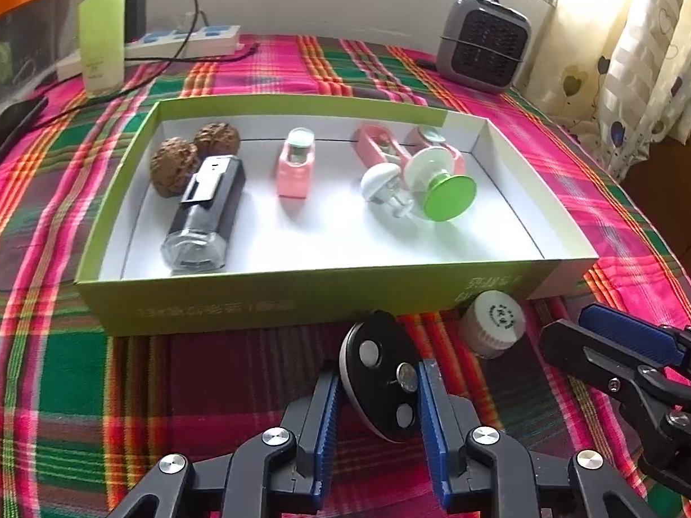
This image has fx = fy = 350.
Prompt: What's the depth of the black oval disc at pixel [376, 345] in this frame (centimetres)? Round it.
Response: 12 centimetres.

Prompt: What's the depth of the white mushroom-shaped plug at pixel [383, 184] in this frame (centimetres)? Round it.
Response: 18 centimetres.

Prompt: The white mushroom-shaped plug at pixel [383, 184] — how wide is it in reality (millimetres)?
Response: 22 millimetres.

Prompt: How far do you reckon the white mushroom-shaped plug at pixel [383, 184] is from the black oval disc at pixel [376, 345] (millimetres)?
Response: 95 millimetres.

